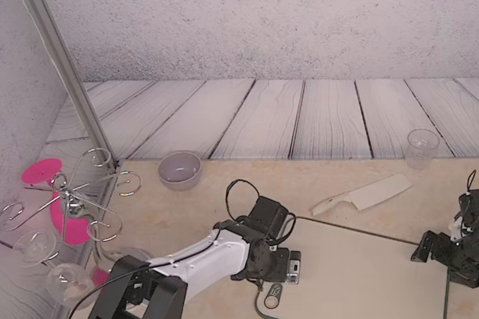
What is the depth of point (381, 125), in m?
1.185
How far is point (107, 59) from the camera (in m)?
1.036
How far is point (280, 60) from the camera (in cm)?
104.5
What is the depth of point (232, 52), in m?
1.030
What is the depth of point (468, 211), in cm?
84.4
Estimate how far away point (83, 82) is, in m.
1.080
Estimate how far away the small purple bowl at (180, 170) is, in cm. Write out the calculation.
Endpoints: (157, 170), (202, 170)
True size ~ 11.4 cm
Size in pixels = 202 - 157 = 45 px
Focal length ~ 440 px
Distance from the camera = focal length * true size / size in pixels = 440 * 11.4 / 45 = 111.5 cm
